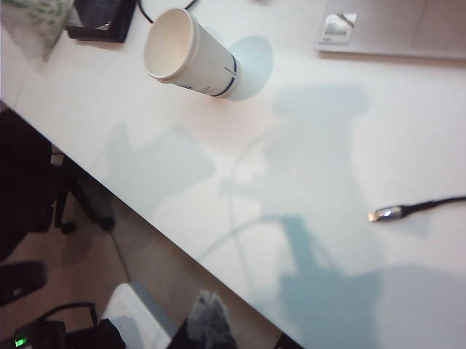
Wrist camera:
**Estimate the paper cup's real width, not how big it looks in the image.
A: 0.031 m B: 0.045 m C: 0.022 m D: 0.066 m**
D

